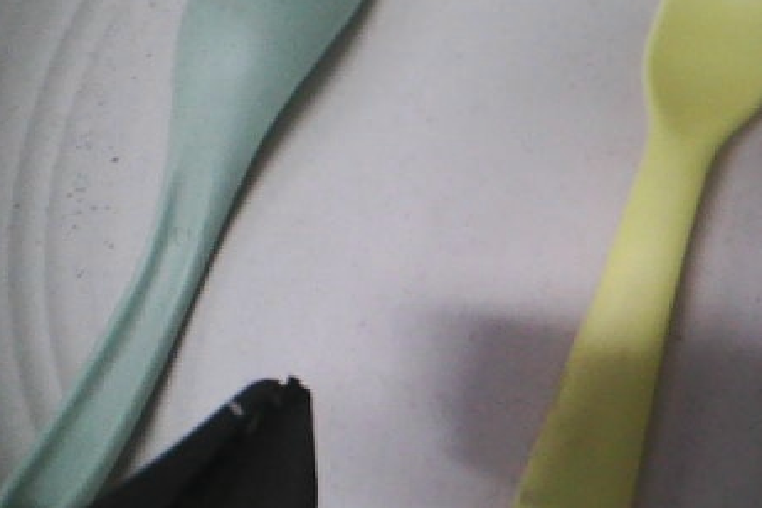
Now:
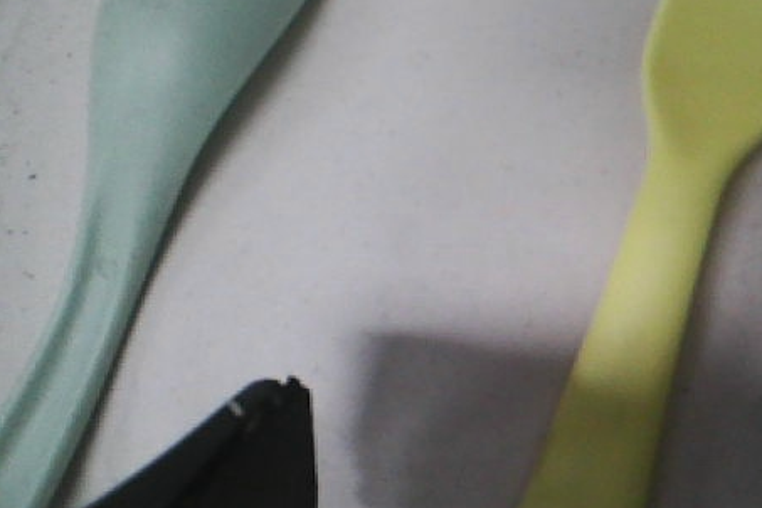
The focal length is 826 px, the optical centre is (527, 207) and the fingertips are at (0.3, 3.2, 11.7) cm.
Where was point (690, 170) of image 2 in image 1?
[682, 150]
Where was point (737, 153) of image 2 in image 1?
[722, 135]
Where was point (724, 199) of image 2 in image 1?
[710, 174]
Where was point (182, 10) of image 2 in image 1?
[255, 15]
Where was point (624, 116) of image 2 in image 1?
[627, 105]
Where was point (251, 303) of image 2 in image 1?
[307, 267]
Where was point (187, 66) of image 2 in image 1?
[257, 62]
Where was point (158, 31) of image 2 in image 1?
[234, 32]
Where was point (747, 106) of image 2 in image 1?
[731, 95]
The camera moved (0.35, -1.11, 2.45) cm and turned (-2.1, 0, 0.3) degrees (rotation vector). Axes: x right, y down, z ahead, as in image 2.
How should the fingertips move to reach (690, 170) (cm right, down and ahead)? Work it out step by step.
In image 1: (682, 150)
Lens distortion: small
Without the rotation = (682, 150) rotated by (2.1, 0, -0.3) degrees = (682, 119)
Shift in y = 119 - 170 = -51 px
Pixels from centre = 119 - 207 = -88 px
Depth = (focal length * move down - pixels from centre * move ahead) / shift = (826 * (-1.11) - (-88) * 2.45) / (-51) = (-916.86 - (-215.6)) / (-51) = -701.26 / (-51) = 13.8 cm
Right of the camera = (x - centre x) * depth / focal length = (690 - 527) * 13.8 / 826 = 2.7 cm
Down from the camera = (y - centre y) * depth / focal length = (170 - 207) * 13.8 / 826 = -0.6 cm
Offset = (right, down, depth) - fingertips = (2.7, -0.6, 13.8) - (0.3, 3.2, 11.7) = (2.4, -3.8, 2.1) cm
Is that point where the fingertips would close? no
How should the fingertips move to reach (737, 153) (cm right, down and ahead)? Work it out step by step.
In image 1: (722, 135)
Lens distortion: small
Without the rotation = (722, 135) rotated by (2.1, 0, -0.3) degrees = (722, 103)
Shift in y = 103 - 153 = -50 px
Pixels from centre = 103 - 207 = -104 px
Depth = (focal length * move down - pixels from centre * move ahead) / shift = (826 * (-1.11) - (-104) * 2.45) / (-50) = (-916.86 - (-254.8)) / (-50) = -662.06 / (-50) = 13.2 cm
Right of the camera = (x - centre x) * depth / focal length = (737 - 527) * 13.2 / 826 = 3.4 cm
Down from the camera = (y - centre y) * depth / focal length = (153 - 207) * 13.2 / 826 = -0.9 cm
Offset = (right, down, depth) - fingertips = (3.4, -0.9, 13.2) - (0.3, 3.2, 11.7) = (3.1, -4.1, 1.5) cm
Is that point where the fingertips would close? no
